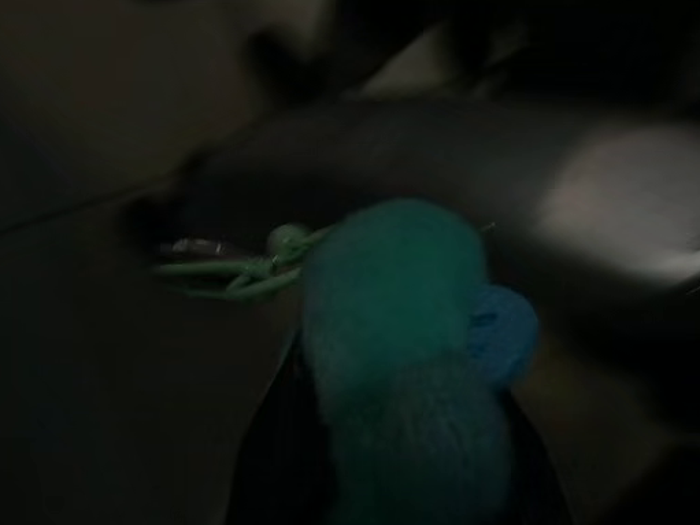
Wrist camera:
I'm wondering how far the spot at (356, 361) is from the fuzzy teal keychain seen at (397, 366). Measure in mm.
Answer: 6
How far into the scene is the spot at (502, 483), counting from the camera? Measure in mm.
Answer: 62
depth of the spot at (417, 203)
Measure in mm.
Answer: 85
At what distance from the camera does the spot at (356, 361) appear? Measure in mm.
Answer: 68
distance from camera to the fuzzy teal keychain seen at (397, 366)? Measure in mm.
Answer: 65
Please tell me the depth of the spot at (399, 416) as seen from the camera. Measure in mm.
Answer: 63
